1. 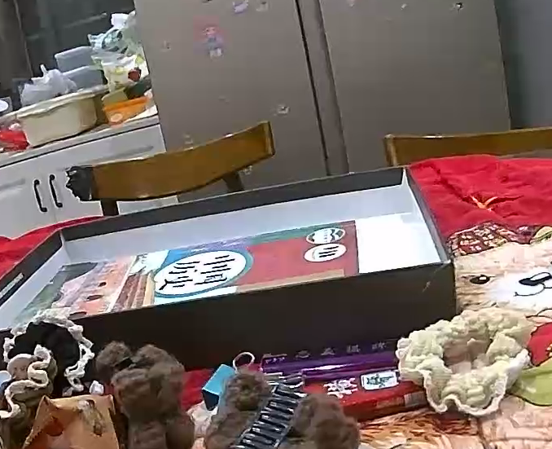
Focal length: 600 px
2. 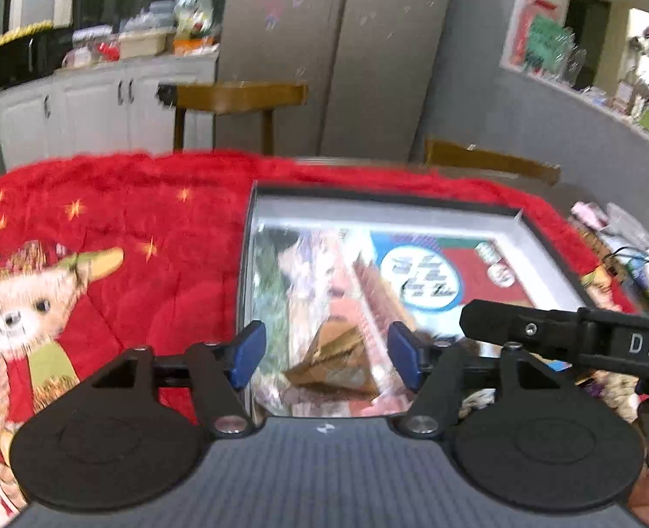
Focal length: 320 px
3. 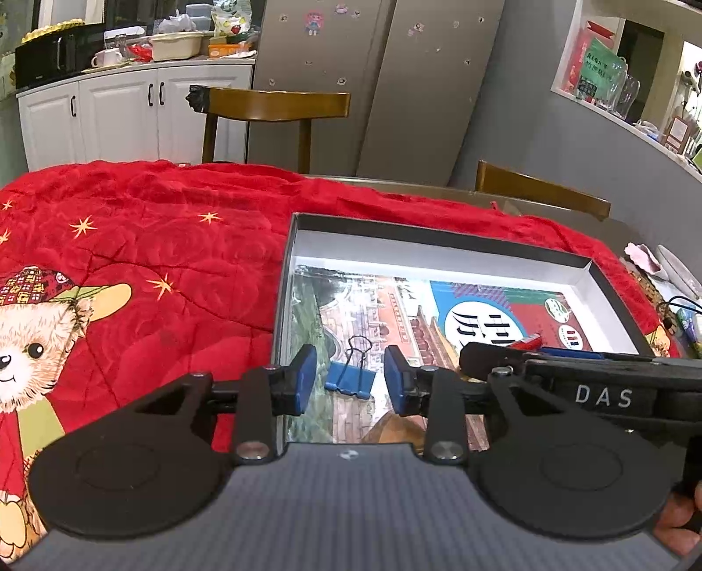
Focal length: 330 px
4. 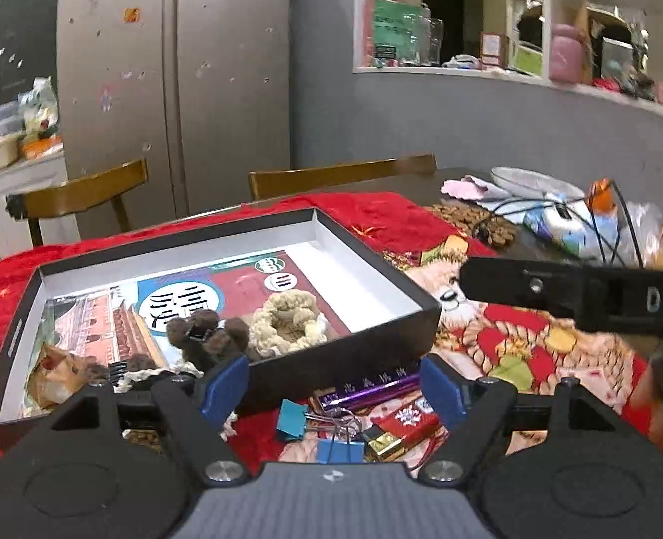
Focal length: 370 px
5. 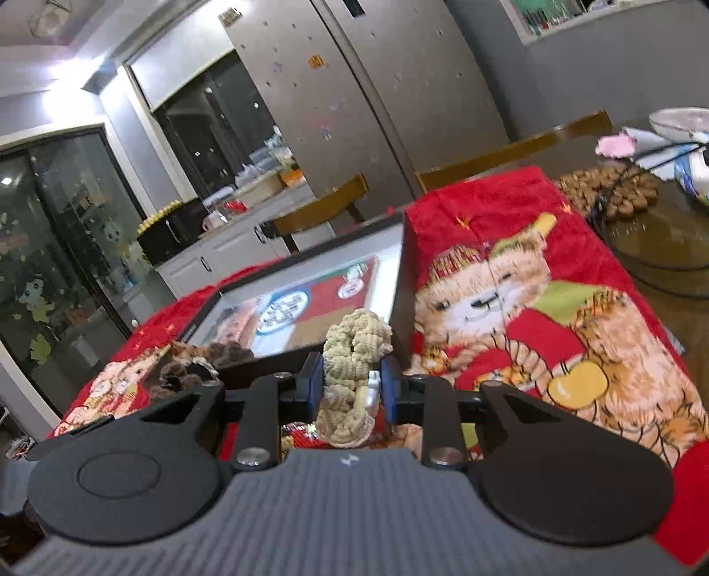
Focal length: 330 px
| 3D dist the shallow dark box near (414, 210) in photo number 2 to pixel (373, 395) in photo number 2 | 0.202 metres |
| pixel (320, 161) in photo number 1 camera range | 1.572 metres |
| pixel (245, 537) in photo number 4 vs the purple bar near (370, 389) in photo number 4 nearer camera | pixel (245, 537) in photo number 4 |
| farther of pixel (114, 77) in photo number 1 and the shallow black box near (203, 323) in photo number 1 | pixel (114, 77) in photo number 1 |
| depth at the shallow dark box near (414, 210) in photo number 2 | 0.321 metres |
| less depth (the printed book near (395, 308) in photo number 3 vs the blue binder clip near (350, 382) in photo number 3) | the blue binder clip |
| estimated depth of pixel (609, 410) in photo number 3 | 0.083 metres |
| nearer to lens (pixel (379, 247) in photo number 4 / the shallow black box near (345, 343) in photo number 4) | the shallow black box near (345, 343) in photo number 4 |
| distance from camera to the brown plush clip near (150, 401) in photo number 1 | 0.253 metres |
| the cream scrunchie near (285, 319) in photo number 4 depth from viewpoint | 0.276 metres |
